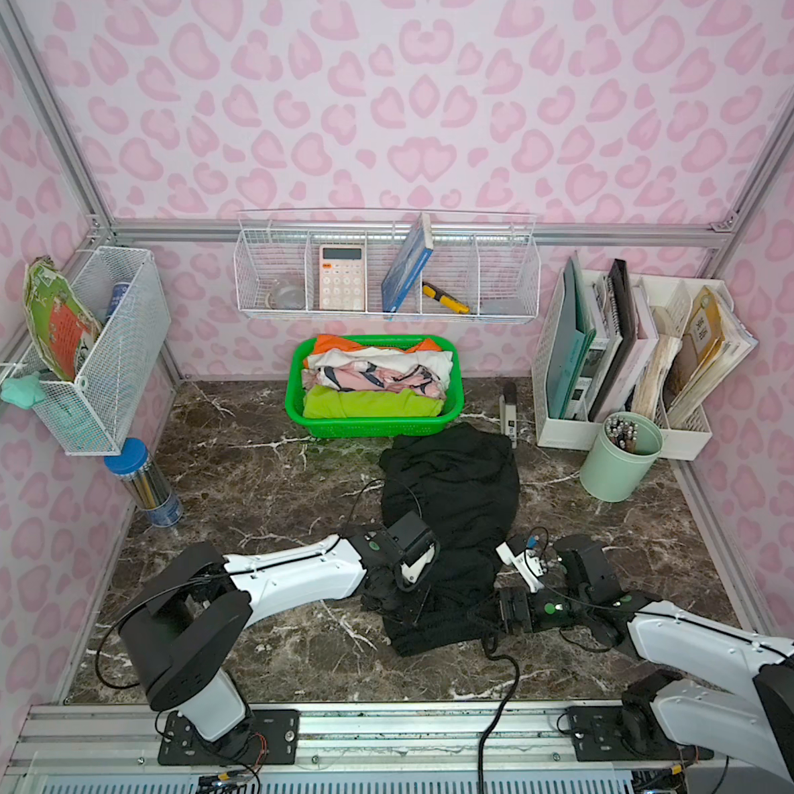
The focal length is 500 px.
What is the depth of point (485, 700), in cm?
78.8
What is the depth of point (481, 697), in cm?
78.8
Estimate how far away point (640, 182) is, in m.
0.918
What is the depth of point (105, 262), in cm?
92.1
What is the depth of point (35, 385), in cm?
65.3
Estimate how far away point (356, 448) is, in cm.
109.8
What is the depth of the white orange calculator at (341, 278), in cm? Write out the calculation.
Actual span ~ 12.8 cm
Endpoints: (341, 244), (341, 311)
Apparent span = 311 - 244 = 67 px
Depth = focal length * actual span / apparent span = 500 * 12.8 / 67 = 95.5 cm
